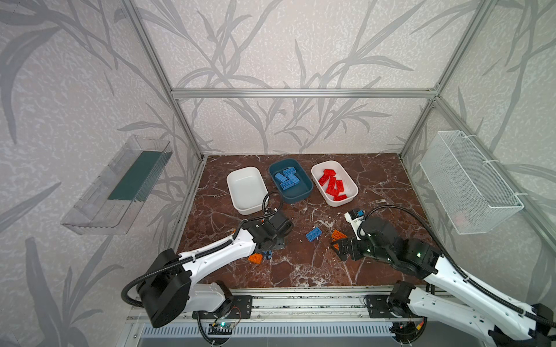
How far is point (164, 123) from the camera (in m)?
0.952
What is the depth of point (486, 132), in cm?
74.9
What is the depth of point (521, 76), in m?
0.636
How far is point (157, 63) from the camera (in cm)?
84.3
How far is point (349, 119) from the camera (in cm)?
110.1
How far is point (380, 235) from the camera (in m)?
0.537
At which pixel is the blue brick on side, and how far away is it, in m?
(291, 170), 1.128 m
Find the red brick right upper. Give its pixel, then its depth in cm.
(340, 186), 107.0 cm
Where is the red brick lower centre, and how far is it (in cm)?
(331, 190), 105.5 cm
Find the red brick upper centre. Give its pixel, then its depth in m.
(327, 173), 1.096 m
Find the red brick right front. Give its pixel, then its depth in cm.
(323, 179), 109.5 cm
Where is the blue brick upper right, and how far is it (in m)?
(279, 175), 1.106 m
